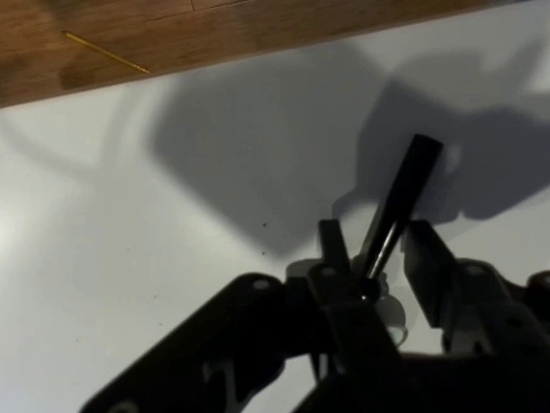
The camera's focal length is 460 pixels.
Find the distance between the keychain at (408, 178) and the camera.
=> That's 6.3 inches.
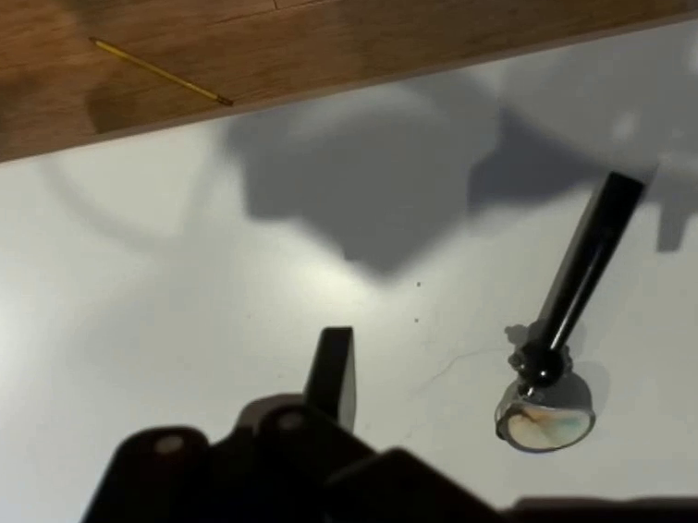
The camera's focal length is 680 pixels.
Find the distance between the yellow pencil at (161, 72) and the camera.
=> That's 37.4 inches.
